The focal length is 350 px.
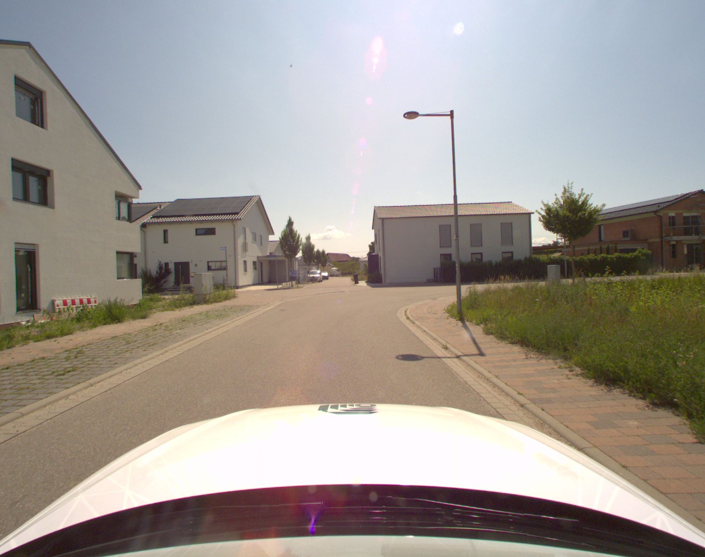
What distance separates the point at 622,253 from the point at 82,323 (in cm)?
3800

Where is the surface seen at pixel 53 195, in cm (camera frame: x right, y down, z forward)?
(-1119, -306, 1286)

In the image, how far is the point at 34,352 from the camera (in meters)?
6.55

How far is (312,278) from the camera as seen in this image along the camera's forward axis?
164 feet

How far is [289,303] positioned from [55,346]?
32.8 ft

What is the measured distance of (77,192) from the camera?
1390 centimetres

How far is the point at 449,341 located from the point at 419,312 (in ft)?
16.7

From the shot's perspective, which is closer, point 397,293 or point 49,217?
point 49,217

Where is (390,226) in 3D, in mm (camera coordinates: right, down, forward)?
(3522, -4741, 32958)

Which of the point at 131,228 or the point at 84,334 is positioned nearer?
the point at 84,334

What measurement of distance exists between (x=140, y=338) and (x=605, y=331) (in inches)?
358

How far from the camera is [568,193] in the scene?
21.7 metres

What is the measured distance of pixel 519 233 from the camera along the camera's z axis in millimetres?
33088

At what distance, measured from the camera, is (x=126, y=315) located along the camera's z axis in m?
10.7

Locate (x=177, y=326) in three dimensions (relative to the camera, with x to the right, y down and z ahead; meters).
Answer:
(-4.92, 1.31, 9.83)

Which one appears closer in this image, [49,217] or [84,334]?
[84,334]

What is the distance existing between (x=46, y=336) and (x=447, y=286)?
23.7 meters

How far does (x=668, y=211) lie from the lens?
36007 mm

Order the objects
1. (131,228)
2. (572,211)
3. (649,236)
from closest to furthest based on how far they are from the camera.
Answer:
(131,228)
(572,211)
(649,236)

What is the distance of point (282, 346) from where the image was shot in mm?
7219

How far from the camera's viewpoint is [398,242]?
33014 millimetres

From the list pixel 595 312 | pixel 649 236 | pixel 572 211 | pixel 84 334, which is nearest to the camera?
pixel 595 312

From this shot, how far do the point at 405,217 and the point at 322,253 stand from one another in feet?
147
